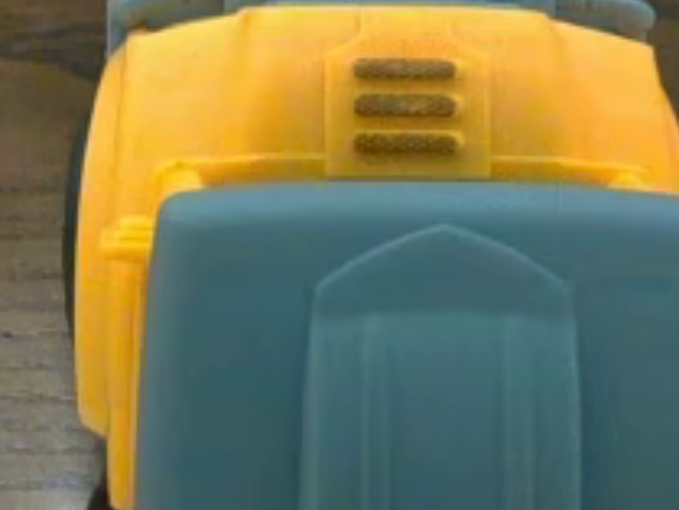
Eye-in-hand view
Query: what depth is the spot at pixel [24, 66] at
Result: about 13 centimeters
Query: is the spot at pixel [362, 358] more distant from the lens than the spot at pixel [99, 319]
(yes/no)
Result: no
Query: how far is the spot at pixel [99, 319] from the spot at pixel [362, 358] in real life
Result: about 3 centimeters
